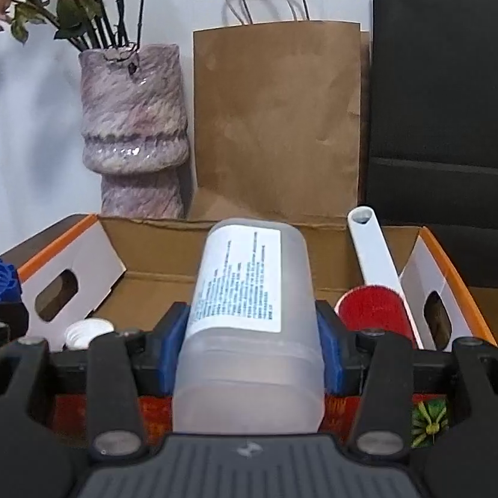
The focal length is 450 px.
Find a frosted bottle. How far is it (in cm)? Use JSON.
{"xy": [251, 359], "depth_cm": 10.4}
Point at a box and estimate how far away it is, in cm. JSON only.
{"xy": [121, 270], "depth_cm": 44.6}
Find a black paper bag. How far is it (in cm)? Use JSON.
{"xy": [488, 71], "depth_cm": 37.6}
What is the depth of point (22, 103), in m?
0.664
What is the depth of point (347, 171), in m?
0.477
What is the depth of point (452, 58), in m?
0.384
